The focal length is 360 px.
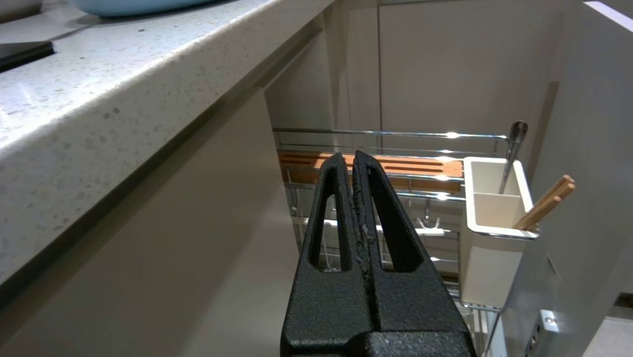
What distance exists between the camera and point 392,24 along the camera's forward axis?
627 mm

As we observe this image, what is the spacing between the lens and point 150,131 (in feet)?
0.637

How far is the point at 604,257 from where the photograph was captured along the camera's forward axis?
413 millimetres

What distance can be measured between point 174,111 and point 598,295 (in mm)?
519

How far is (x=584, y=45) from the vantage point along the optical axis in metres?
0.485

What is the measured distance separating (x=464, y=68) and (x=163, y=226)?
1.952ft

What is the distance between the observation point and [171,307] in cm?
25.0

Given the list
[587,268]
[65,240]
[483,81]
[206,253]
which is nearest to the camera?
[65,240]

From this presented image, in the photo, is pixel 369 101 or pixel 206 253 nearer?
pixel 206 253

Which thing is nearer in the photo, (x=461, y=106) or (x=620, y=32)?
(x=620, y=32)

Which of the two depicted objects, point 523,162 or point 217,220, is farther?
point 523,162

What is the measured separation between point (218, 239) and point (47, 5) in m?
0.474

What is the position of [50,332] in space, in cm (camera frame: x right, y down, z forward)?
(-12.6, 7.2, 16.5)

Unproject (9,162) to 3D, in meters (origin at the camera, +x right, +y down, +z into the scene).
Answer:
(-0.111, -0.006, 0.126)

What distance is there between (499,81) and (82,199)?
677mm

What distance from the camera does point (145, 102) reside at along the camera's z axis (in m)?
0.189

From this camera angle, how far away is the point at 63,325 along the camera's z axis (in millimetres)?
172

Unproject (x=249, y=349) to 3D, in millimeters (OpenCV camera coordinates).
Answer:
(-73, 185, 382)

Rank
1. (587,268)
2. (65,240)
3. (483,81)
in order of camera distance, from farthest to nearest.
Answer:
(483,81) > (587,268) > (65,240)

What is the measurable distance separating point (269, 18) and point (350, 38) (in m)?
0.376

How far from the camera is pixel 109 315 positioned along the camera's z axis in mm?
198

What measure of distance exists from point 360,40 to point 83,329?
61.9 cm

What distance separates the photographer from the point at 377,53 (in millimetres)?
665
